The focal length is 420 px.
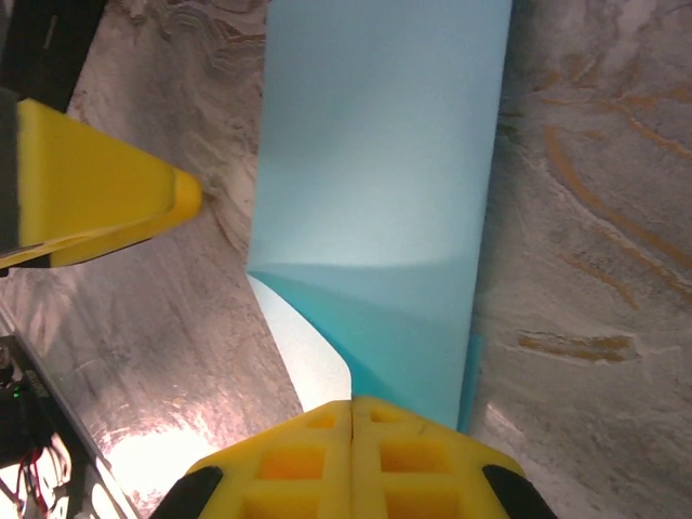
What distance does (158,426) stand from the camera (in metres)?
0.224

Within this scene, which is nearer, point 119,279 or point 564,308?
point 564,308

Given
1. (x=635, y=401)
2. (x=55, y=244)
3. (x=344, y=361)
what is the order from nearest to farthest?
1. (x=635, y=401)
2. (x=55, y=244)
3. (x=344, y=361)

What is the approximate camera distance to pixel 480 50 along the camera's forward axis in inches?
4.12

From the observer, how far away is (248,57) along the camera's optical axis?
164 millimetres

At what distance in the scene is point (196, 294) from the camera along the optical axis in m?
0.194

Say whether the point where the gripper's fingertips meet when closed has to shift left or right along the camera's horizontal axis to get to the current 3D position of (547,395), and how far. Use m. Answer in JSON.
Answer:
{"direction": "right", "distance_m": 0.046}

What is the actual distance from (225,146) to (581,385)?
15.2 centimetres

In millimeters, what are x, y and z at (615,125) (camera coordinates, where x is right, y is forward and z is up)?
(57, 88, 28)

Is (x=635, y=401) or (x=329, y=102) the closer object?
(x=635, y=401)

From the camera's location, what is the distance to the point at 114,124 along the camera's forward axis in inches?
9.61

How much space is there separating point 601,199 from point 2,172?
0.445ft

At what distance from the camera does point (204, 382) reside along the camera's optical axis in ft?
0.634

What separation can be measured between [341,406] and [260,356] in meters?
0.088

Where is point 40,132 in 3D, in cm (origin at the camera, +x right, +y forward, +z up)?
(-7.3, 9.9, 3.0)

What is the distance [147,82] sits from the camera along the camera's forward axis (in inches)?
8.53

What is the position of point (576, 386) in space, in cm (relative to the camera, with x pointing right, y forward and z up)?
(5.2, 9.5, -2.9)

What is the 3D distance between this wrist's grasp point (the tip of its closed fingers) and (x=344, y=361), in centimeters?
4.3

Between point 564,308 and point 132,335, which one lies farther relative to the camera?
point 132,335

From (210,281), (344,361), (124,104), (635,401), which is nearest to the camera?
(635,401)

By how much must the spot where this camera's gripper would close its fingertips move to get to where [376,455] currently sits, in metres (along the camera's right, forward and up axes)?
(0.004, -0.027, 0.004)

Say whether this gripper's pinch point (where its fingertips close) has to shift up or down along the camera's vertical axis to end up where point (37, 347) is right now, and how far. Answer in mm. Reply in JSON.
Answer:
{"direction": "down", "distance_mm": 40}

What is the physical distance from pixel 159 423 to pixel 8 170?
0.547 ft

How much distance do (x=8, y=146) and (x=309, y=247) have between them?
0.085m

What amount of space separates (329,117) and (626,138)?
0.278 feet

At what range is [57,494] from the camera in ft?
1.015

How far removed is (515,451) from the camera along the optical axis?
10.4 centimetres
